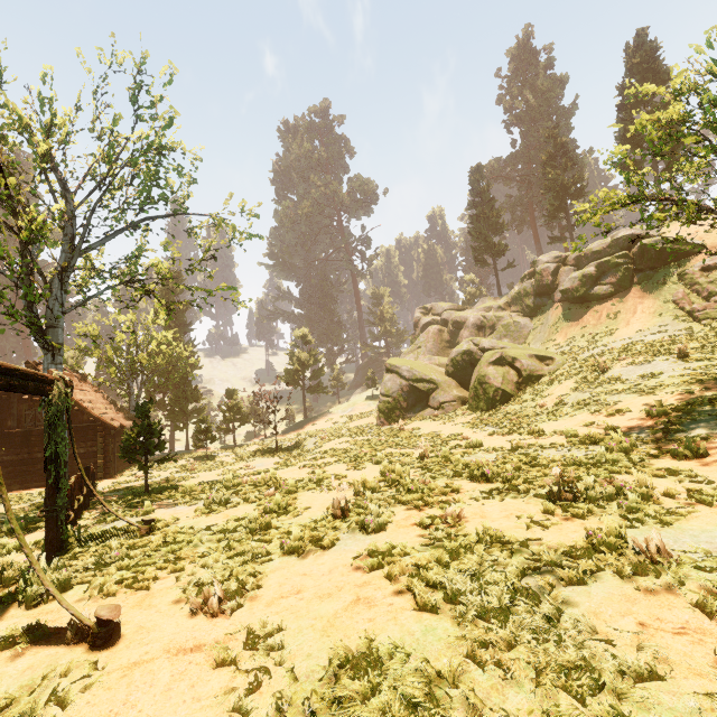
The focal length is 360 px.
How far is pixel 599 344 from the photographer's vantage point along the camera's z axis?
2247 cm

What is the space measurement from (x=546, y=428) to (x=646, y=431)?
3.58m

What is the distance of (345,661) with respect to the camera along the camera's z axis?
3.42m

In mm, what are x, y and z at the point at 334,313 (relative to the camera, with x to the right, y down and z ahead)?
(-4720, -8891, 70250)

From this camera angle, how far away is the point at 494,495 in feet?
24.9

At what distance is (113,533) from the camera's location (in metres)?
8.16

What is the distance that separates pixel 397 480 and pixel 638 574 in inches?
245

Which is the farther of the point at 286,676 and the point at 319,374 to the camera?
the point at 319,374

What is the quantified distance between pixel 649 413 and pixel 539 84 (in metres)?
59.1

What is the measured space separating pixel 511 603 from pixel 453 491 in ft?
14.8

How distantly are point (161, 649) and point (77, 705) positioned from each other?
2.54ft

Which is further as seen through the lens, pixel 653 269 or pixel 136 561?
pixel 653 269

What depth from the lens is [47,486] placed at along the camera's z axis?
7207mm

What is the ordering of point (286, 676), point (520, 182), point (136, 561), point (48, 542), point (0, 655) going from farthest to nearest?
1. point (520, 182)
2. point (48, 542)
3. point (136, 561)
4. point (0, 655)
5. point (286, 676)

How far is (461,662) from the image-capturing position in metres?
3.23

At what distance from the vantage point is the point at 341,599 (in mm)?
4566

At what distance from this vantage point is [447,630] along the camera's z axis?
12.2 ft

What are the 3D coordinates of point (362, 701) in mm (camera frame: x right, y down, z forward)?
(33, 2872, 2998)

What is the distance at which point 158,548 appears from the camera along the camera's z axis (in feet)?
22.9

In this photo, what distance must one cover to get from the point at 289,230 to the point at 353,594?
248 feet

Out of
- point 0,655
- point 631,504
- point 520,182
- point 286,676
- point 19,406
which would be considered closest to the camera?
point 286,676

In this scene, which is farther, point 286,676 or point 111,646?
point 111,646

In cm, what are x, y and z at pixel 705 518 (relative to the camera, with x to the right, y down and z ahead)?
(522, 240, 540)
